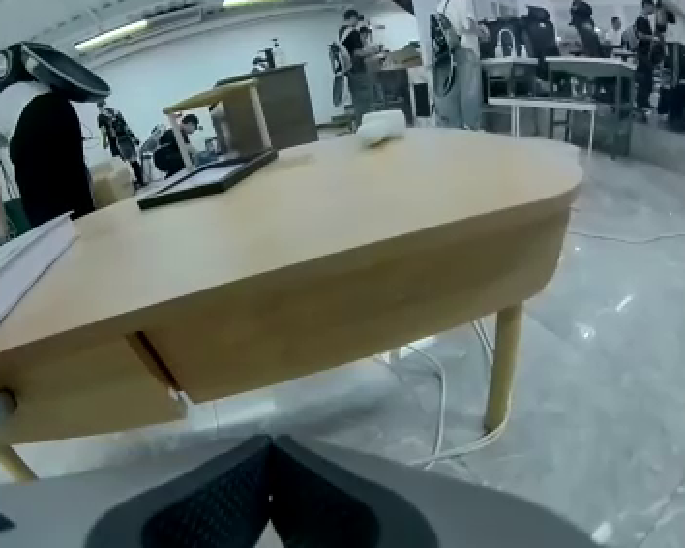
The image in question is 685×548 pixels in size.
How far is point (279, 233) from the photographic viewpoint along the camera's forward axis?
0.197 meters

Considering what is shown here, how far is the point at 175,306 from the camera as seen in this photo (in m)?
0.143

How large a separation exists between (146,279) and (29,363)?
0.111 metres

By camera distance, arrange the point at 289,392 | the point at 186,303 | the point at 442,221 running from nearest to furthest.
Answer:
the point at 186,303 < the point at 442,221 < the point at 289,392

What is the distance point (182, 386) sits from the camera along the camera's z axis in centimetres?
21.1

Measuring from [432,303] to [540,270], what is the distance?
0.127 meters

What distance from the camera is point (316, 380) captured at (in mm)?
629

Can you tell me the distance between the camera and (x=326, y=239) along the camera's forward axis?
0.582 ft

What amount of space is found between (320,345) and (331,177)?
0.179m

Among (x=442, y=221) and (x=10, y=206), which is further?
(x=10, y=206)

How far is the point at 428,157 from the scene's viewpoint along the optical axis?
1.088ft

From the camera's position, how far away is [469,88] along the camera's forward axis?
3159 mm

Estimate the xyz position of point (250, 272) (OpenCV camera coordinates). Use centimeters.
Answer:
(-5.0, -0.1, 15.4)

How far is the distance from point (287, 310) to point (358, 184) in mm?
137

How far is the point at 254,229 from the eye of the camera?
0.688 ft

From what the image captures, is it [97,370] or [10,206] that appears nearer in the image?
[97,370]

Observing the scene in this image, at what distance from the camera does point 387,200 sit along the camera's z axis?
222 millimetres

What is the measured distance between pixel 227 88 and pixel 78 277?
1.080 meters

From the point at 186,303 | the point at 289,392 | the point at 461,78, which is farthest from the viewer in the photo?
the point at 461,78

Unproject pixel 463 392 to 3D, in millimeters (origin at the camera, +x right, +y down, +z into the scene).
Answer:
(253, 234, 572)

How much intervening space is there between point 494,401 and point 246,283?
477 millimetres

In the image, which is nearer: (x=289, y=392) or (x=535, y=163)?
(x=535, y=163)

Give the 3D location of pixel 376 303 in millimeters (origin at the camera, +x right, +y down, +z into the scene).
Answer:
(26, 22, 227)
